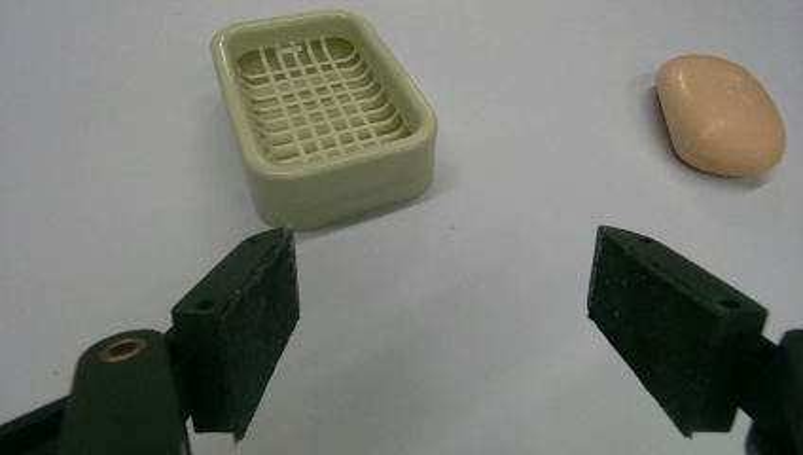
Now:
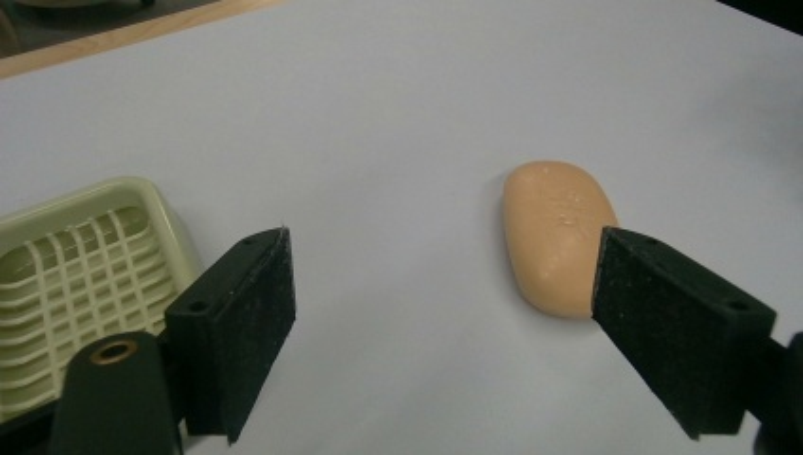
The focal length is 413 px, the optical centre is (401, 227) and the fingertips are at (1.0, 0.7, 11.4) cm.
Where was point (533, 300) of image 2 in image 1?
[692, 162]
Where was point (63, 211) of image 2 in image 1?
[286, 28]
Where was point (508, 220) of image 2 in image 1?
[665, 98]
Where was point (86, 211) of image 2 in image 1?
[304, 33]
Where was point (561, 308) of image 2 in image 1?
[724, 164]
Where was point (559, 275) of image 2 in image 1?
[723, 135]
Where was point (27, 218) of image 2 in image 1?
[256, 28]
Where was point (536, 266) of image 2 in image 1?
[698, 130]
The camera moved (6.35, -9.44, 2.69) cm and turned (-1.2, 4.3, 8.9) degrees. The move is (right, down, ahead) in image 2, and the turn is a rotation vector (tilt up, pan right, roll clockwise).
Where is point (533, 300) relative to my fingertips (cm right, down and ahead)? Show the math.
In image 1: (692, 162)
Lens distortion: small
With the camera's turn undone = (692, 162) rotated by (1.2, -4.3, -8.9) degrees = (636, 116)
Disparity in y = 116 − 300 = -184 px
Pixels from centre = 116 − 227 = -111 px
Depth = (focal length × move down − pixels from centre × move ahead) / disparity = (413 × (-9.44) − (-111) × 2.69) / (-184) = (-3898.72 − (-298.59)) / (-184) = -3600.13 / (-184) = 19.6 cm
Right of the camera = (x − centre x) × depth / focal length = (533 − 401) × 19.6 / 413 = 6.3 cm
Down from the camera = (y − centre y) × depth / focal length = (300 − 227) × 19.6 / 413 = 3.5 cm
Offset = (right, down, depth) − fingertips = (6.3, 3.5, 19.6) − (1.0, 0.7, 11.4) = (5.3, 2.8, 8.2) cm
Between the fingers? no
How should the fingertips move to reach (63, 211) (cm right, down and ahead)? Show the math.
In image 1: (286, 28)
Lens distortion: small
With the camera's turn undone = (286, 28) rotated by (1.2, -4.3, -8.9) degrees = (219, 35)
Disparity in y = 35 − 211 = -176 px
Pixels from centre = 35 − 227 = -192 px
Depth = (focal length × move down − pixels from centre × move ahead) / disparity = (413 × (-9.44) − (-192) × 2.69) / (-176) = (-3898.72 − (-516.48)) / (-176) = -3382.24 / (-176) = 19.2 cm
Right of the camera ≈ -15.9 cm
Down from the camera ≈ -0.8 cm
Offset = (right, down, depth) − fingertips = (-15.9, -0.8, 19.2) − (1.0, 0.7, 11.4) = (-16.9, -1.5, 7.8) cm
Between the fingers? no
